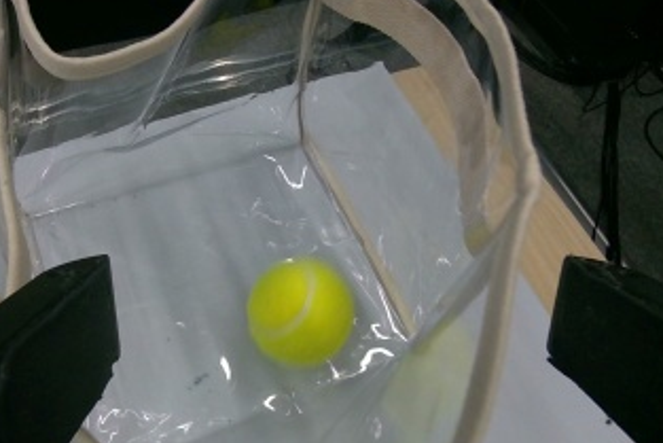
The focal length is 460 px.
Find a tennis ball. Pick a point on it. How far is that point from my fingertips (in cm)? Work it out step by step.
Where the fingertips would meet: at (330, 270), depth ≈ 11.2 cm
Tennis ball: at (299, 302), depth ≈ 31.2 cm
Ahead = object depth − fingertip depth = 31.2 − 11.2 = 20.0 cm
Right of the fingertips ≈ -0.5 cm
Down from the fingertips ≈ 3.3 cm
Straight-line distance = √(ahead² + right² + down²) = √(20.0² + (-0.5)² + 3.3²) = 20.3 cm
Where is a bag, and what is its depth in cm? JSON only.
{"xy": [301, 128], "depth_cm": 38.6}
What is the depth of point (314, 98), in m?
0.438
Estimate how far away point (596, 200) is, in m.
1.222
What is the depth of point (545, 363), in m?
0.341
